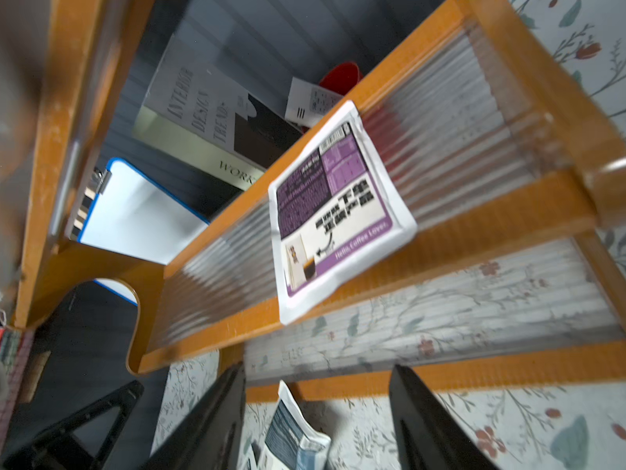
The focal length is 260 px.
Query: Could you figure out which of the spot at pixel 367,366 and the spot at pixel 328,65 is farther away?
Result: the spot at pixel 328,65
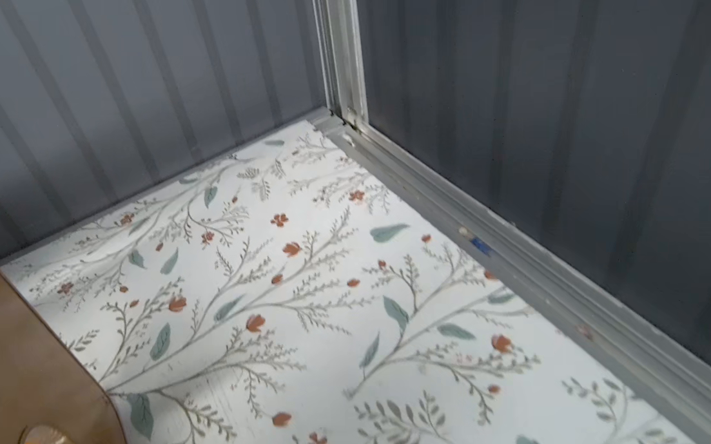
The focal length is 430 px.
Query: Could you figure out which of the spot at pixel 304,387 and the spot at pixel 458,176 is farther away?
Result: the spot at pixel 458,176
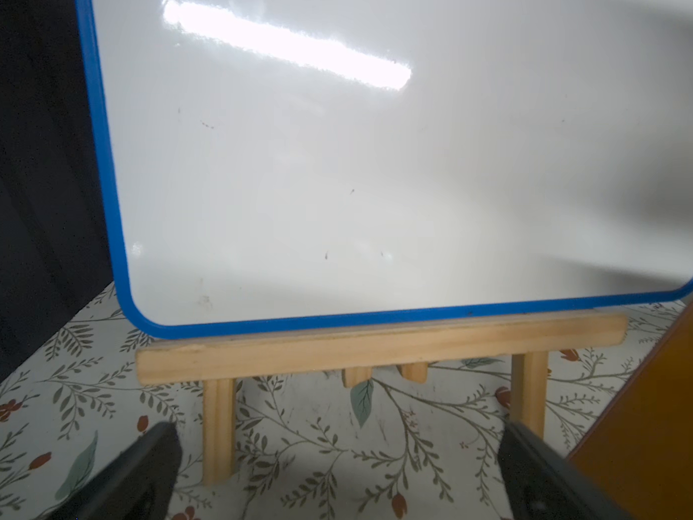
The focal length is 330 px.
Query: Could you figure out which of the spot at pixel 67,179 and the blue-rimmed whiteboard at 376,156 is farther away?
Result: the spot at pixel 67,179
